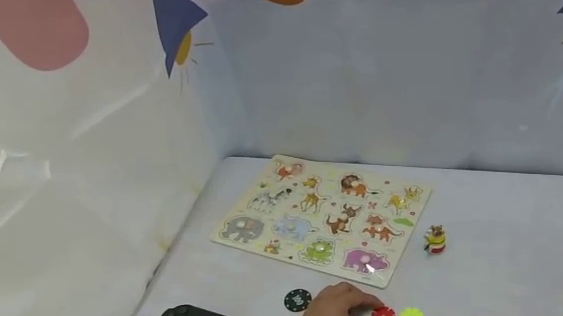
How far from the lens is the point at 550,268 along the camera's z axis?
55.4 centimetres

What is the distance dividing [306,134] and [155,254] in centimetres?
32.3

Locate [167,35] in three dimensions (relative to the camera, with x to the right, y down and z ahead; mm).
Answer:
(-133, -161, 641)

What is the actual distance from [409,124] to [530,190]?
9.03 inches

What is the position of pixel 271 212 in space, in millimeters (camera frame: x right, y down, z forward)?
(-17, 98, 756)

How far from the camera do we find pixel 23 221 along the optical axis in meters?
0.50

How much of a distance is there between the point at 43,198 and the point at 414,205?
0.48 m

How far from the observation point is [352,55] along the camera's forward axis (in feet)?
2.25

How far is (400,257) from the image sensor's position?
62.8cm

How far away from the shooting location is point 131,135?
1.966 ft

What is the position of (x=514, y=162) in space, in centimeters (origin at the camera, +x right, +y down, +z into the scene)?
(37.9, 0.2, 70.9)

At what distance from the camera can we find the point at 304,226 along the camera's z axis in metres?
0.71

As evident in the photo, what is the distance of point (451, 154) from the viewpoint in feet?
2.43

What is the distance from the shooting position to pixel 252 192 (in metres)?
0.80

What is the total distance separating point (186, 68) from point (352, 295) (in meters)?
0.42

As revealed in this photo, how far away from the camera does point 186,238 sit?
0.76m
